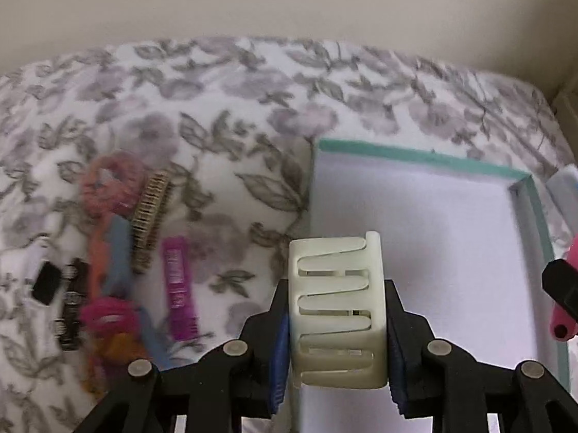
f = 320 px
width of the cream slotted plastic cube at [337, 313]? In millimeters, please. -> about 31 mm
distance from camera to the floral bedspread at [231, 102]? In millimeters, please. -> about 307 mm
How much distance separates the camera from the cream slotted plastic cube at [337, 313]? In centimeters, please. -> about 9.7 cm
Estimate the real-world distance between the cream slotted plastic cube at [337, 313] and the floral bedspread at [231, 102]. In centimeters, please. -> about 27.6 cm
